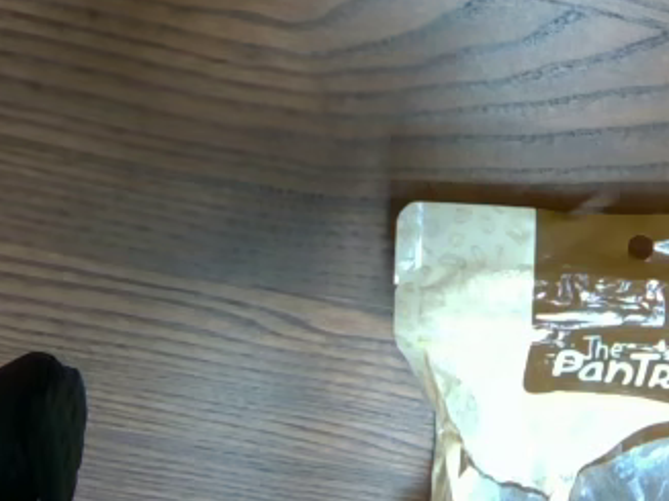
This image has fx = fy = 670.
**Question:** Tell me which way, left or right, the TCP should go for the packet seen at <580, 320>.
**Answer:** right

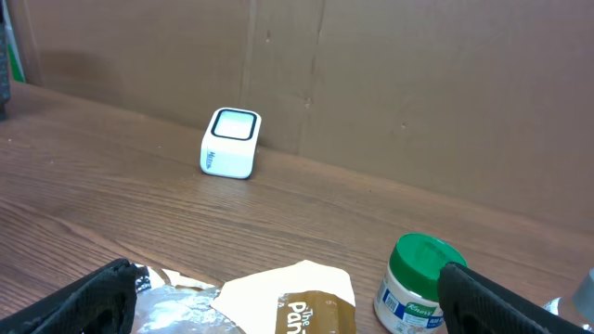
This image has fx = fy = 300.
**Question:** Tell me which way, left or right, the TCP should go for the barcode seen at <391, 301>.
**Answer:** right

